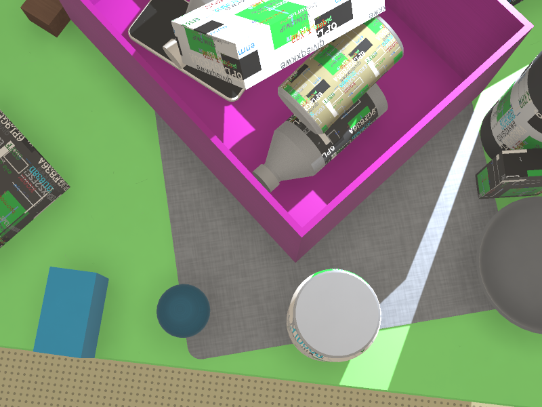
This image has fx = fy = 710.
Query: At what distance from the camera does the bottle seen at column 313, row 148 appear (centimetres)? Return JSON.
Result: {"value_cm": 75.1}
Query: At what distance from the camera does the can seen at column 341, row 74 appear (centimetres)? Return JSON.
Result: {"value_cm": 69.0}
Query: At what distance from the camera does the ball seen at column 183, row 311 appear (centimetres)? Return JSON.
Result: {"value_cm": 72.3}
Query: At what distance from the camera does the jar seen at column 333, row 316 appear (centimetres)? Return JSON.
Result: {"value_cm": 63.2}
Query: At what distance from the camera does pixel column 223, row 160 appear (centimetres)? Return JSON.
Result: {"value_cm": 66.8}
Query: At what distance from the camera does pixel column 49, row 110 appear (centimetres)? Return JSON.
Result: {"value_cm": 83.1}
